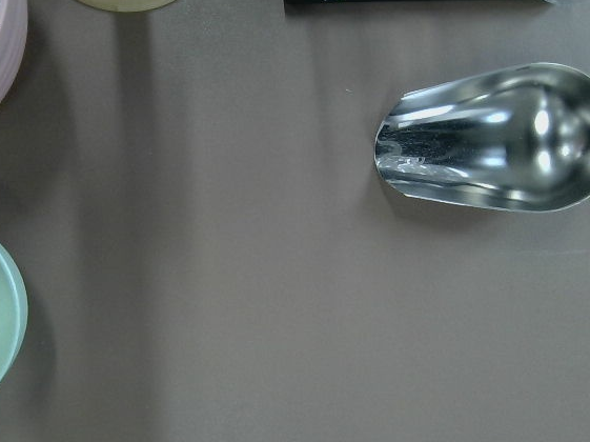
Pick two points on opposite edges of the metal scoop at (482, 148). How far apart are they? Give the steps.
Physical size ≈ 9.4 cm
Edge pixels: (482, 74), (482, 207)
Apparent size = 207 − 74 = 133 px
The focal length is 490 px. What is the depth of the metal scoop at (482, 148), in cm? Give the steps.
Depth = focal length × physical size ÷ apparent size = 490 × 9.4 ÷ 133 = 34.6 cm
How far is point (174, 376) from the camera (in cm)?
34.7
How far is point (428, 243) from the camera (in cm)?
35.4
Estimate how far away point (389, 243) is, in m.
0.353
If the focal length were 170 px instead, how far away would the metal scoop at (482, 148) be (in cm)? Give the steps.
Depth = focal length × physical size ÷ apparent size = 170 × 9.4 ÷ 133 = 12.0 cm
